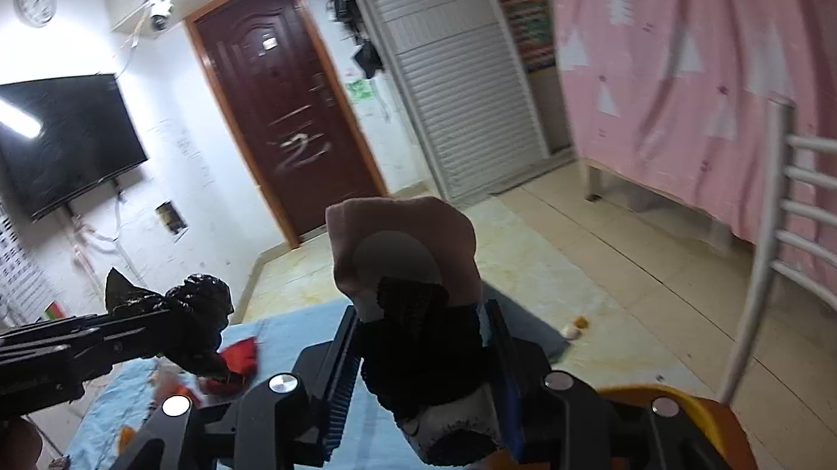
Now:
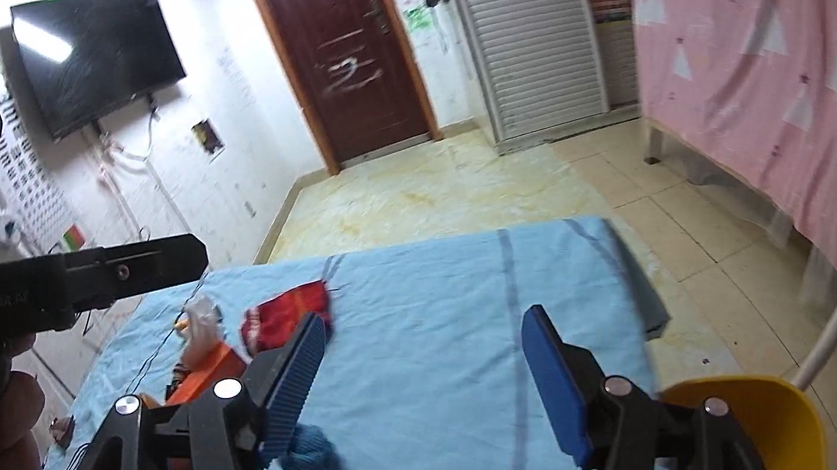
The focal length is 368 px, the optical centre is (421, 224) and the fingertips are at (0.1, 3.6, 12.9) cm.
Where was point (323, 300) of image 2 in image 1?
[253, 351]
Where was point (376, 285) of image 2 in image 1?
[293, 339]
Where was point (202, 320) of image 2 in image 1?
[168, 373]
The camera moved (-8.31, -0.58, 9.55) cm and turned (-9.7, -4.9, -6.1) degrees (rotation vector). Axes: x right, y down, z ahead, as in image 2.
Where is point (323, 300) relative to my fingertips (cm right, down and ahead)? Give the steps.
Match in image 1: (253, 351)
Lens distortion: too large to triangulate
Depth ≈ 29.6 cm
Right of the camera ≈ -8.3 cm
Down from the camera ≈ 6.4 cm
Offset = (right, down, depth) - fingertips = (-8.3, 6.4, 29.6) - (0.1, 3.6, 12.9) = (-8.4, 2.8, 16.7) cm
If I closed now, would that point be between the fingertips? no
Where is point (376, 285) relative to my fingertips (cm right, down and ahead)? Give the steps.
Match in image 1: (293, 339)
Lens distortion: too large to triangulate
Depth ≈ 30.3 cm
Right of the camera ≈ -3.7 cm
Down from the camera ≈ 5.2 cm
Offset = (right, down, depth) - fingertips = (-3.7, 5.2, 30.3) - (0.1, 3.6, 12.9) = (-3.8, 1.6, 17.4) cm
If I closed now, would that point be between the fingertips? no
